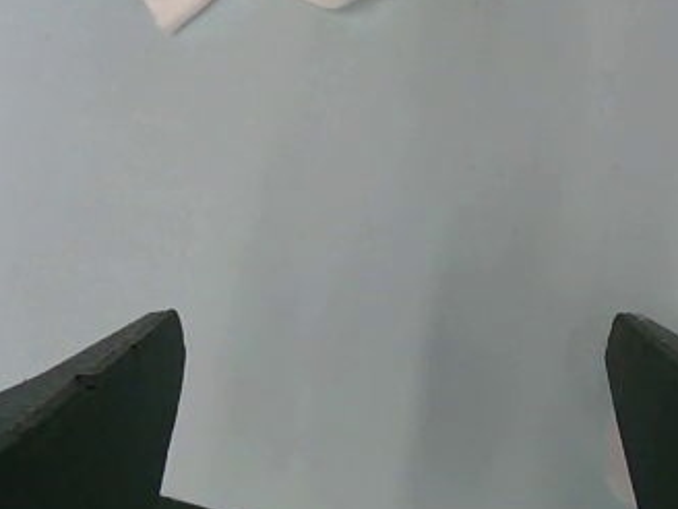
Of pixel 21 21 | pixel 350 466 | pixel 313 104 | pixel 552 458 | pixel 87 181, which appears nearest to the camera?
pixel 552 458

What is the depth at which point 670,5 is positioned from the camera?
0.26 m

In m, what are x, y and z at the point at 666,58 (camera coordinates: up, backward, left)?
(0.063, -0.254, -0.106)

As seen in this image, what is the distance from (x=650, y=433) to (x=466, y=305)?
145 mm

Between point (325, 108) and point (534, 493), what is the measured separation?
0.506ft

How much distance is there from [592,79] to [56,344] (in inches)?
9.10

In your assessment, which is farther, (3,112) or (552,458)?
(3,112)

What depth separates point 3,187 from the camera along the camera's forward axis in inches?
14.24

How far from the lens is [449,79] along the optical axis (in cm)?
28.4

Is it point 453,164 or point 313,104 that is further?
point 313,104

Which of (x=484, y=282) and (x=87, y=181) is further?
(x=87, y=181)

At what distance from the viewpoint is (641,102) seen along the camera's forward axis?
0.26m

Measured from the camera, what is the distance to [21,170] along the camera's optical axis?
1.177 feet

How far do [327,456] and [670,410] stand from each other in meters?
0.18

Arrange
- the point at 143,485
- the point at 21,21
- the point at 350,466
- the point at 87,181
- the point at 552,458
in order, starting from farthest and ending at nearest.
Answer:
the point at 21,21, the point at 87,181, the point at 350,466, the point at 552,458, the point at 143,485

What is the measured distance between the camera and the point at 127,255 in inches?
12.94

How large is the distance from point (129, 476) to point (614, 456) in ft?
0.55

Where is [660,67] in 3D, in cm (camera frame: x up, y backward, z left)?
(6.1, -25.4, -10.5)

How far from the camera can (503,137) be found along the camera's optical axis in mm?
273

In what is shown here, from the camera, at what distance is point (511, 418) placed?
25.7 cm

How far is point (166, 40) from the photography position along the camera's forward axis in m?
0.34

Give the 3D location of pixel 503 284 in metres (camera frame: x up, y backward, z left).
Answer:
(-0.010, -0.265, -0.055)
